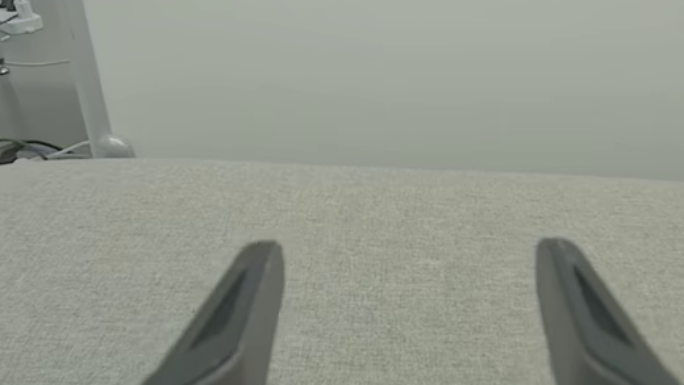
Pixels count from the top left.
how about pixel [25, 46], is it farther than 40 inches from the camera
Yep.
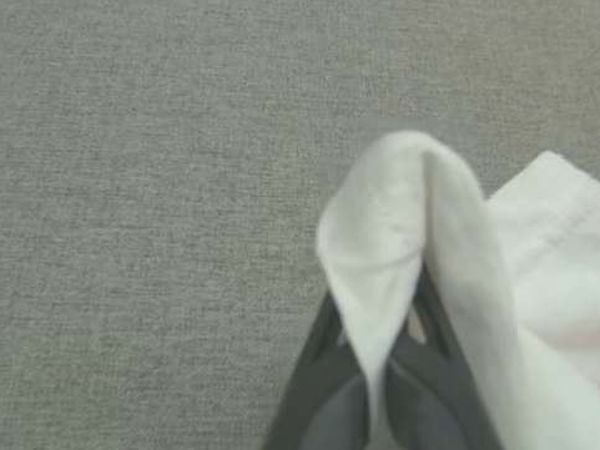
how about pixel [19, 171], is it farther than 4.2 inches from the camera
Yep.
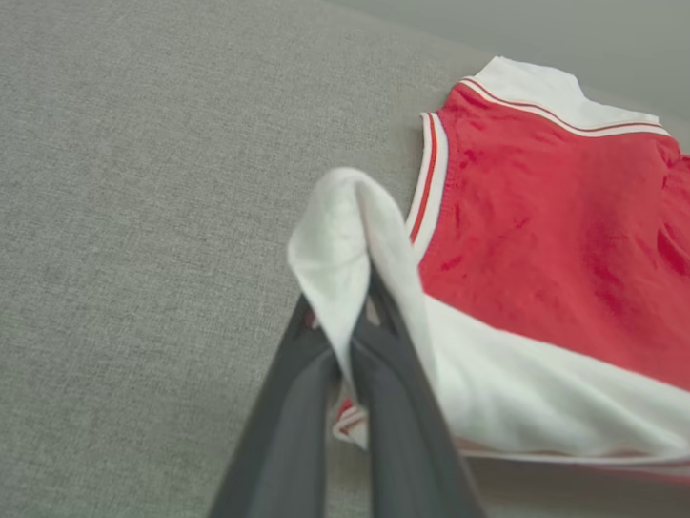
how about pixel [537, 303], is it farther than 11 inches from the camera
Nope.
